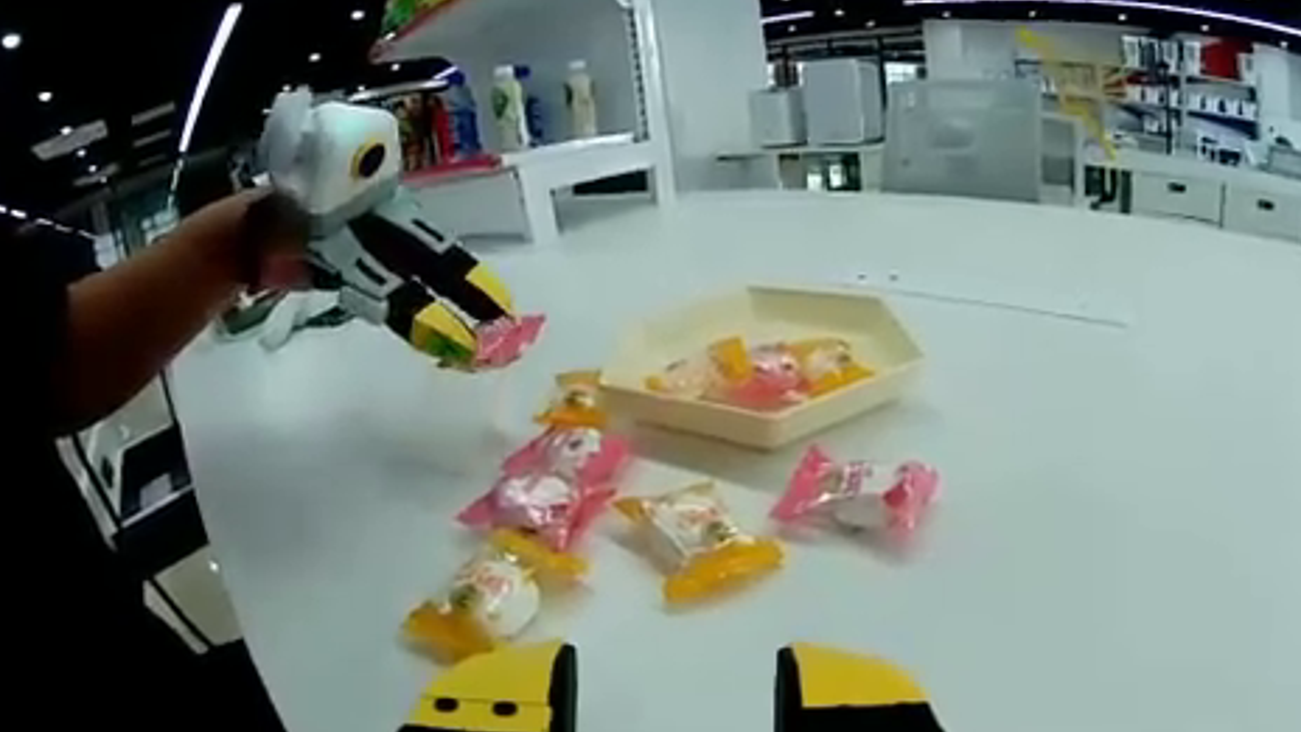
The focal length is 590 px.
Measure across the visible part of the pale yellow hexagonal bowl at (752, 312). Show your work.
Physical size ≈ 19.4 cm
Edges: (604, 367), (918, 367)
Size in pixels = 918 - 604 = 314 px
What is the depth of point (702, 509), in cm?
24.8
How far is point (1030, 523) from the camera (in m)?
0.227
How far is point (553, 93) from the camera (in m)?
1.238
